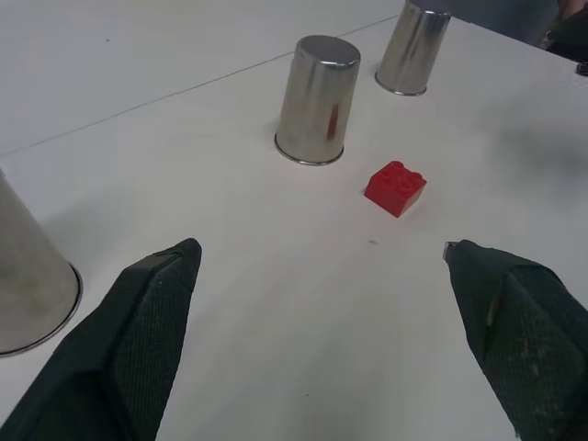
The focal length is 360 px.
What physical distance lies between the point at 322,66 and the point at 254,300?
0.158m

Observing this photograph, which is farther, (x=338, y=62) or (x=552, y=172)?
(x=552, y=172)

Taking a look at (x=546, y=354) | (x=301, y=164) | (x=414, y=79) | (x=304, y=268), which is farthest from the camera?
(x=414, y=79)

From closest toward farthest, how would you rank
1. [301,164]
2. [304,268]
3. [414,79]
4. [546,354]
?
[546,354] < [304,268] < [301,164] < [414,79]

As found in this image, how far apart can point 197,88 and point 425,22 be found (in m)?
0.229

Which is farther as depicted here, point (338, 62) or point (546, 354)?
point (338, 62)

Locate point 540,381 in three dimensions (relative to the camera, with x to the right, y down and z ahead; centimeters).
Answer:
(4.4, 2.8, 6.3)

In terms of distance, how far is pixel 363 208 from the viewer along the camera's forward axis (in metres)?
0.268

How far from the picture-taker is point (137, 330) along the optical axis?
6.4 centimetres

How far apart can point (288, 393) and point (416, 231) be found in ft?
0.480

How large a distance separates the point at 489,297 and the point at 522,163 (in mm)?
319

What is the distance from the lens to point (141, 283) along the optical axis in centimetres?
7.1

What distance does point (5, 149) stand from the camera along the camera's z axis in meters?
0.256

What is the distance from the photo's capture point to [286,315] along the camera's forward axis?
0.199 metres

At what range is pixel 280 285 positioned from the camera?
0.697 ft

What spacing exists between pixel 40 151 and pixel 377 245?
249 millimetres

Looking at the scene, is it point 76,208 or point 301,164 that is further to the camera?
point 301,164

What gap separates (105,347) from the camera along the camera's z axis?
5.8cm

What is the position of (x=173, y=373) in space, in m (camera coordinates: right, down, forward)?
(-0.027, 0.034, 0.080)

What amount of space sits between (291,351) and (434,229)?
142 mm

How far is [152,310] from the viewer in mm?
70

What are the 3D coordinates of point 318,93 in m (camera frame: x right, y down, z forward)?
(0.017, -0.090, 0.253)

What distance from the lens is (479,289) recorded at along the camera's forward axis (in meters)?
0.082
